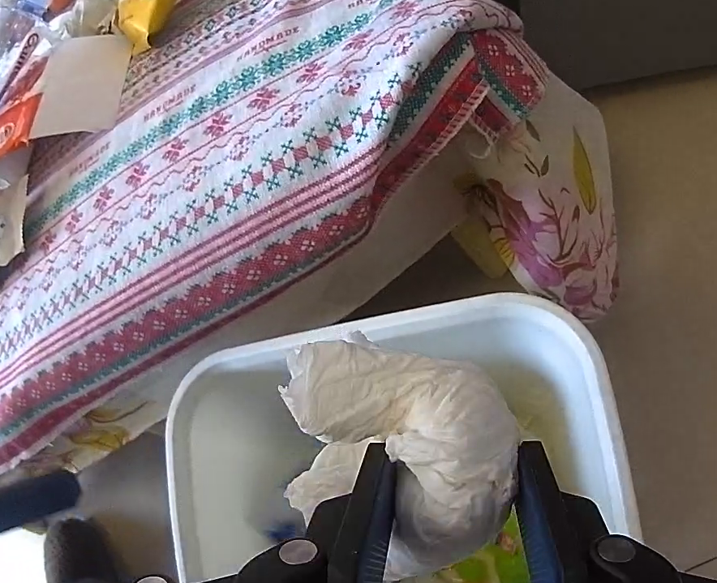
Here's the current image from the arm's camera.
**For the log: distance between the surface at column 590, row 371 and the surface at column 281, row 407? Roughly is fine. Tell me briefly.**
Approximately 19 cm.

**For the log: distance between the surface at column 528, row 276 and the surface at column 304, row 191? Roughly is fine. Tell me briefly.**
Approximately 21 cm.

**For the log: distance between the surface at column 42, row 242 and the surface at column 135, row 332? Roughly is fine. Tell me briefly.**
Approximately 12 cm.

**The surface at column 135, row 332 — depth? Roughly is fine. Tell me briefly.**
24 cm, roughly.

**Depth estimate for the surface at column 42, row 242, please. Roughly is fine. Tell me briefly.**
The camera is 28 cm from the surface at column 42, row 242.

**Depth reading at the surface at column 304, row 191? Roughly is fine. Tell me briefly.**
Approximately 21 cm.

